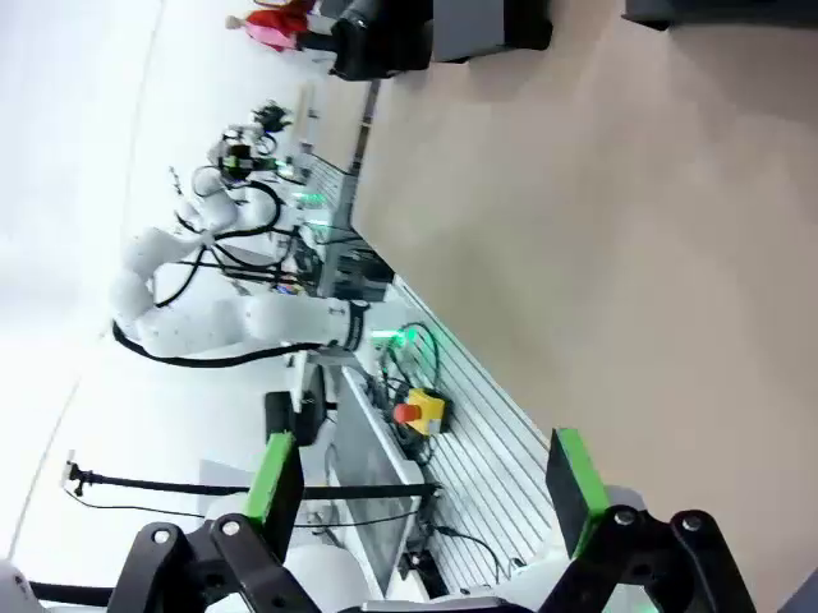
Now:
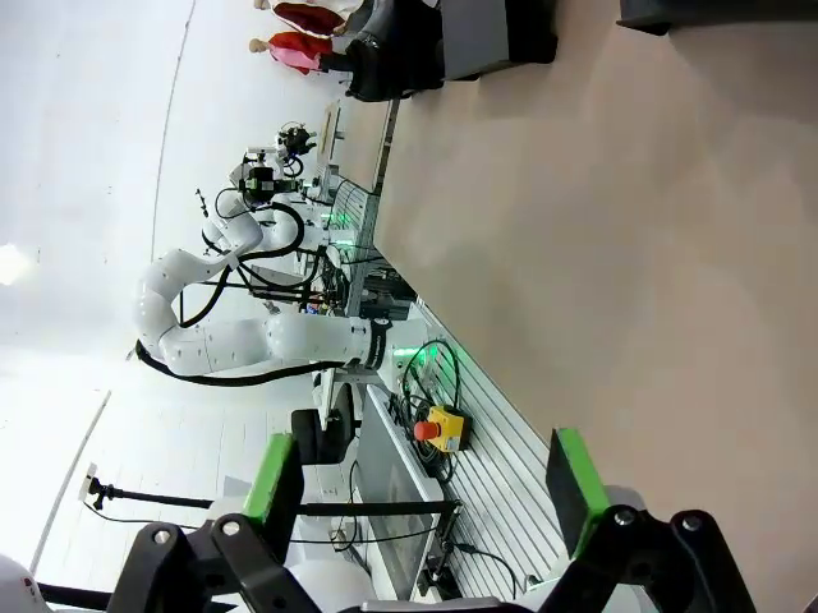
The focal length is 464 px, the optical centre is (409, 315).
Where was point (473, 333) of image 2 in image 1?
[458, 318]
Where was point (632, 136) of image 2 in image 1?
[628, 127]
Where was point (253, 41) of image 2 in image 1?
[229, 18]
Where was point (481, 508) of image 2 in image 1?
[461, 491]
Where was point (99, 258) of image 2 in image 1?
[70, 238]
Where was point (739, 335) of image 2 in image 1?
[733, 328]
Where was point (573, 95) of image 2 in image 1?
[567, 83]
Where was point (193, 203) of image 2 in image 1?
[166, 181]
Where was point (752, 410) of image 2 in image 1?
[744, 401]
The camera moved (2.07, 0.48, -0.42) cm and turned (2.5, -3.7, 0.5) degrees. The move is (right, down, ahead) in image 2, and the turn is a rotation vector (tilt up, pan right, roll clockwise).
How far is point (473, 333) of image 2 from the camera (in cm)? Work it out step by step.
In image 1: (458, 318)
Lens distortion: small
Corrected for the turn = (458, 318) rotated by (-2.5, 3.7, -0.5) degrees = (489, 338)
Disparity in x = 489 - 473 = 16 px
Pixels from centre = 489 - 409 = 80 px
Depth = (focal length · move right - pixels from centre · move ahead) / disparity = (464 · 2.07 - 80 · (-0.42)) / 16 = (960.48 - (-33.6)) / 16 = 994.08 / 16 = 62.1 cm
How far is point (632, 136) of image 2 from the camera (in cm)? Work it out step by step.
In image 1: (628, 127)
Lens distortion: too large to triangulate
Depth ≈ 36.3 cm
